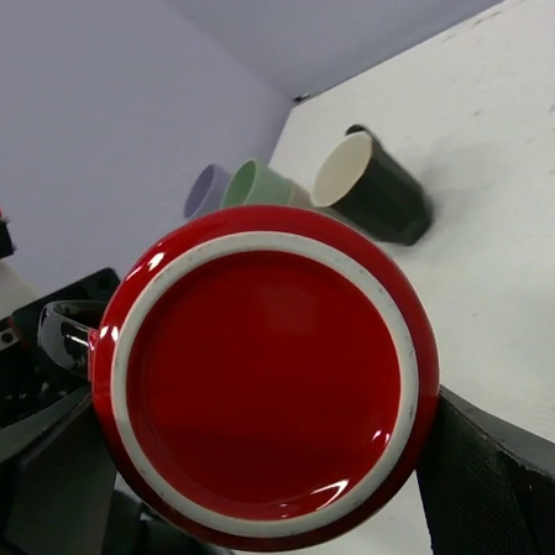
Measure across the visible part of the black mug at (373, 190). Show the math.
True size ≈ 12.6 cm
Opposite edges: (327, 157), (426, 229)
Size in the image = √((426 - 327)² + (229 - 157)²) = 122 px
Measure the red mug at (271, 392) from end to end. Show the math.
True size ≈ 7.6 cm
Opposite edges: (176, 230), (351, 528)
Size in the image = √((351 - 176)² + (528 - 230)²) = 346 px
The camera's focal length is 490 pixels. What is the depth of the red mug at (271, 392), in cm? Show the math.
Distance = focal length × true size / size in the image = 490 × 7.6 / 346 = 10.8 cm
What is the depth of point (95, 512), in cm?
10.3
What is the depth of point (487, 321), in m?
0.403
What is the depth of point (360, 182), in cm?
44.4
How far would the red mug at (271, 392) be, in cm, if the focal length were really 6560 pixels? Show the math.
Distance = focal length × true size / size in the image = 6560 × 7.6 / 346 = 144.1 cm
